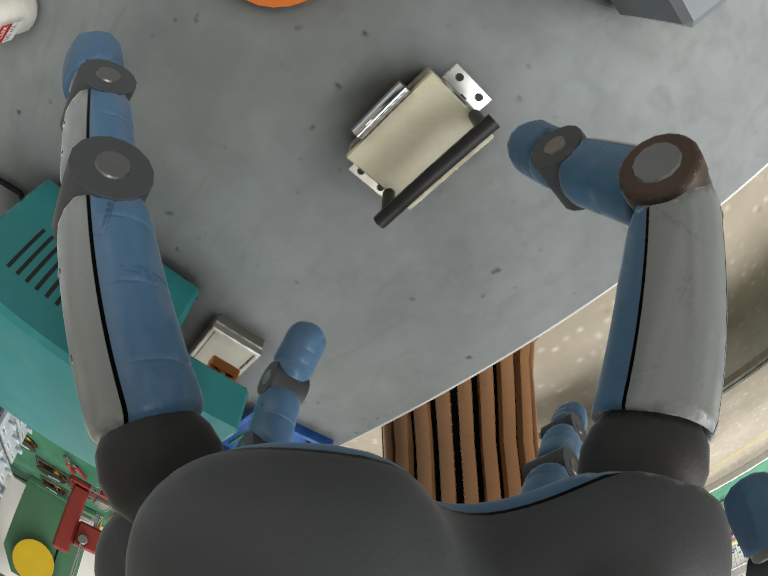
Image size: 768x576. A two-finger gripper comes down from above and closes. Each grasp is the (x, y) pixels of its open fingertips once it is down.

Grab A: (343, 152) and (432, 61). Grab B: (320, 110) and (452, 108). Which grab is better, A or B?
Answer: A

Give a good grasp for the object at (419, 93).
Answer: [[363, 96], [453, 171]]

